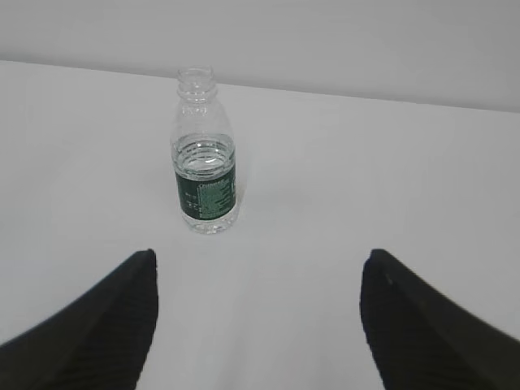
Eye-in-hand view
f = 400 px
Give me the width of the bottle, please. -> 5.7 centimeters
Using depth, how far is the dark green label at pixel <206, 201> from the bottle at pixel <203, 145>? -> 5.7 centimeters
Estimate the camera's range to the dark green label. -> 38.0 centimeters
